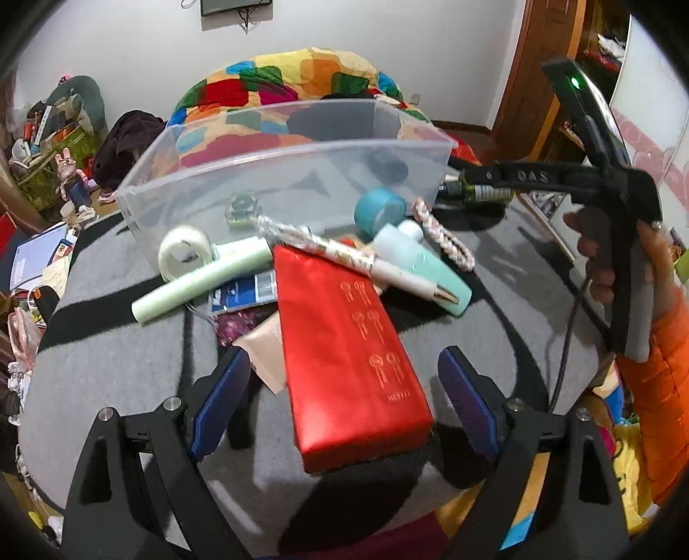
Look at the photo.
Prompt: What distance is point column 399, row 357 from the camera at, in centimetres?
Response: roughly 11.4 cm

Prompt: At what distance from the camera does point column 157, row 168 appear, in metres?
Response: roughly 0.179 m

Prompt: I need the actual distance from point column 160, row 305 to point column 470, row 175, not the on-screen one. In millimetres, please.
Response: roughly 262 mm

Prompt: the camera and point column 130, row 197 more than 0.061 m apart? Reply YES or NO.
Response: YES

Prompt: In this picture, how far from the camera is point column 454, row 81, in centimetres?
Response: roughly 155.8 cm

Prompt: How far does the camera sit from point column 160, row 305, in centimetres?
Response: roughly 14.1 cm

